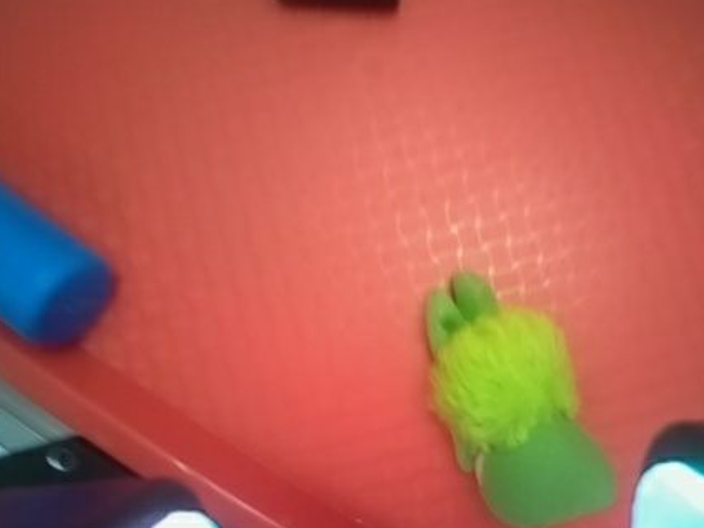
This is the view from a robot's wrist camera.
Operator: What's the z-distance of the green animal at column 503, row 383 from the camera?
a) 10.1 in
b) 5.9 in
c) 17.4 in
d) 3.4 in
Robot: b
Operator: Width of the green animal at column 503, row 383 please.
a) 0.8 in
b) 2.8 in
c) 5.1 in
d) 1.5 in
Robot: d
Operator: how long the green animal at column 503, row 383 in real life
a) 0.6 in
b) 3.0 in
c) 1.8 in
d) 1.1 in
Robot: b
